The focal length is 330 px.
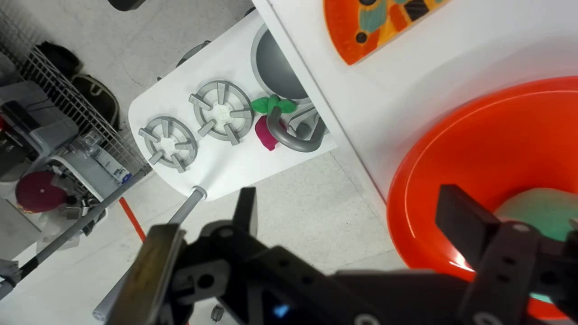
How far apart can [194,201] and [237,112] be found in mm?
264

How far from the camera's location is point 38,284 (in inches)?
90.10

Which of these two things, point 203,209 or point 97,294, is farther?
point 97,294

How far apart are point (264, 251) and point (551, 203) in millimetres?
181

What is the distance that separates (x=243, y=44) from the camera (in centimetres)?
62.8

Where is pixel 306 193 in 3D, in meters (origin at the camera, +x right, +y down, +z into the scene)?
(0.072, 0.124, 1.320)

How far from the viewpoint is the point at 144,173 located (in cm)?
132.6

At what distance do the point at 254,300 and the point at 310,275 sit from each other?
21 mm

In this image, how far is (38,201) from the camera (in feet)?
3.85

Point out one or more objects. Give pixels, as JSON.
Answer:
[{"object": "plushie", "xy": [264, 132]}]

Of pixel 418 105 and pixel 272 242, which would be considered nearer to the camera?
pixel 418 105

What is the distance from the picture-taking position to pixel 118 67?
1.28 meters

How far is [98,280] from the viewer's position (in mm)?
2071

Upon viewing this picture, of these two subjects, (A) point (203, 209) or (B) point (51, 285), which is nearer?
(A) point (203, 209)

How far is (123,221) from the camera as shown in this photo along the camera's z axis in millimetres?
1724

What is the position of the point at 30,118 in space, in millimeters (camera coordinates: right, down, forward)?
(-874, -149, 1126)

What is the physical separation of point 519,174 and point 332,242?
48.73 inches

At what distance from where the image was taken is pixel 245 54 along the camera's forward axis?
0.64m
